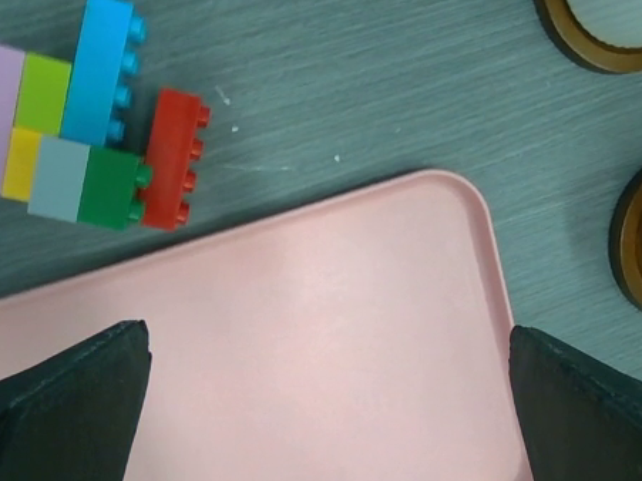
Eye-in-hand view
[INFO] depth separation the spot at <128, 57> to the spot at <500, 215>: 7.3cm
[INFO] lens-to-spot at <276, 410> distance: 34.4cm
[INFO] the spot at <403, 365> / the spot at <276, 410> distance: 7.7cm
